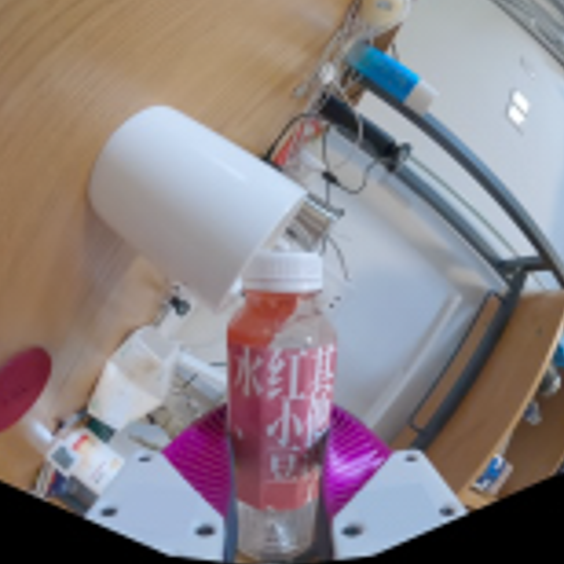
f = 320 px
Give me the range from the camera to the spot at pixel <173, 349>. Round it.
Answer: 16 in.
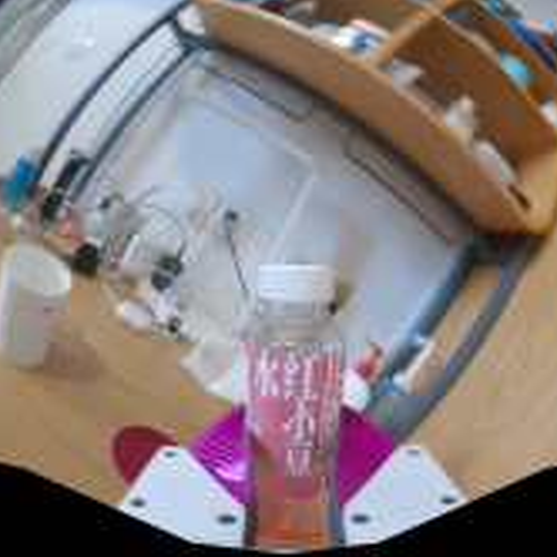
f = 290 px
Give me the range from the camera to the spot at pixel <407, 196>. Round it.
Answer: 23 in.
